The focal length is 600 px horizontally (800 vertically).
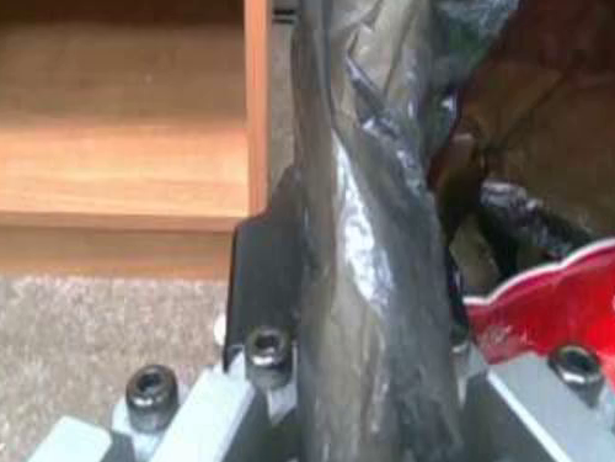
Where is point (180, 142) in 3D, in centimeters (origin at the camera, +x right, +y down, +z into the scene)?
(-10.4, -5.4, 49.3)

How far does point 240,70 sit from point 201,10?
91 millimetres

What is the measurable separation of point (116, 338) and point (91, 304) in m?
0.035

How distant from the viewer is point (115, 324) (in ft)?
1.541

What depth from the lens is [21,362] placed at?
1.466 feet

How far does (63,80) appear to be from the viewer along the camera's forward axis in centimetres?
52.8

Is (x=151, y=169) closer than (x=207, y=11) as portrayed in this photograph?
Yes

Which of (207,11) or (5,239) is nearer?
(5,239)

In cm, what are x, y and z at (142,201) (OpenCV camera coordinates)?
(-12.4, -1.7, 45.3)

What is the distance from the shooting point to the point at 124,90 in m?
0.524

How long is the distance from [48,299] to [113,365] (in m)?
0.076

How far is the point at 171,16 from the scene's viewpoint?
592 mm

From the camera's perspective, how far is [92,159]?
476 mm

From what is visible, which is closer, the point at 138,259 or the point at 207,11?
the point at 138,259

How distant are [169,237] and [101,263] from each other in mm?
61

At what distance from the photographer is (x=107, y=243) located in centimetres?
47.6

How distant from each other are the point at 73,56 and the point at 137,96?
8.1 centimetres

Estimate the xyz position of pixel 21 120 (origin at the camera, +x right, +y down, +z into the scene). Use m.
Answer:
(-0.240, -0.069, 0.496)

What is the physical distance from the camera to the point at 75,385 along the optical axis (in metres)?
0.439

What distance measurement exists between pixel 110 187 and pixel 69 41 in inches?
6.53

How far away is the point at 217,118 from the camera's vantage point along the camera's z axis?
51.0cm
